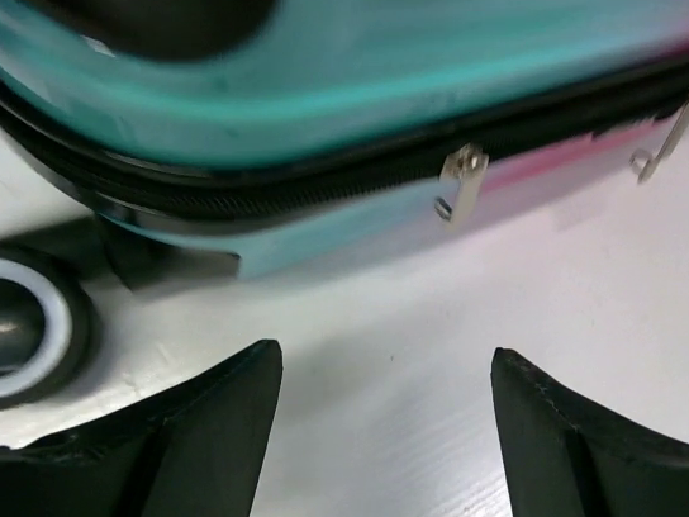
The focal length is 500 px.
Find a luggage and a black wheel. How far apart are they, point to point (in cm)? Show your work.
Luggage: at (275, 146), depth ≈ 11.2 cm
Black wheel: at (47, 317), depth ≈ 16.3 cm
Offset in the image plane ≈ 9.8 cm
Depth offset = 16.3 - 11.2 = 5.1 cm
Total distance = √(offset in the image plane² + depth offset²) = √(9.8² + 5.1²) = 11.0 cm
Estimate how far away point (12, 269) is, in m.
0.16
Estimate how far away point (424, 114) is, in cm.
13.0
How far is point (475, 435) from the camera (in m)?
0.26
